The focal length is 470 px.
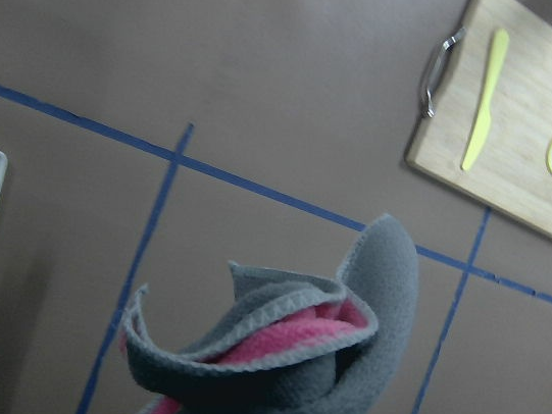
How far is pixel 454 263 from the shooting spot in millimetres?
613

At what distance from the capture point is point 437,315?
0.612 metres

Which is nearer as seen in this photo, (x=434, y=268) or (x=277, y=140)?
(x=277, y=140)

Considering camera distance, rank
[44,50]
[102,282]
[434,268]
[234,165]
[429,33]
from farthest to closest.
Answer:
[434,268] > [429,33] > [234,165] > [102,282] > [44,50]

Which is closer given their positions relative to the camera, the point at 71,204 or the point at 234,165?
the point at 71,204

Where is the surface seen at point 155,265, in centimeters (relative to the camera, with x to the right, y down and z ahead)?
(-12.3, 6.0, 48.2)

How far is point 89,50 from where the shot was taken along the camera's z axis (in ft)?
1.446

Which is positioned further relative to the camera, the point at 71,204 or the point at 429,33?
the point at 429,33

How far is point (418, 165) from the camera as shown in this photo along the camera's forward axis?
56.2cm

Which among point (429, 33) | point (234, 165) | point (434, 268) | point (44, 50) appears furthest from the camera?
point (434, 268)

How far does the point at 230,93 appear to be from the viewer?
49.1 centimetres

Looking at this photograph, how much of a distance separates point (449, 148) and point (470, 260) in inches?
6.11

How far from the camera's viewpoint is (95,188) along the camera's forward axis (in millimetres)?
454

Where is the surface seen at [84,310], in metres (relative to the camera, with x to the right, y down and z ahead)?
(-0.188, 0.102, 0.462)

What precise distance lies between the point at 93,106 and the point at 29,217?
0.120 meters

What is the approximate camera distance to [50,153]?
0.438 meters

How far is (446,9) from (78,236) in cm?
48.6

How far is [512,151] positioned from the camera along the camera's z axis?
23.86 inches

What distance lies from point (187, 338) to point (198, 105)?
244 mm

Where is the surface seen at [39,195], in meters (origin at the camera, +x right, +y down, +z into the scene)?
(-0.221, -0.011, 0.438)

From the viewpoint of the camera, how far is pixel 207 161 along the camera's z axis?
1.607 ft

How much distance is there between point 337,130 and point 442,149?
0.134 meters

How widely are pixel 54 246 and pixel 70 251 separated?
15 mm
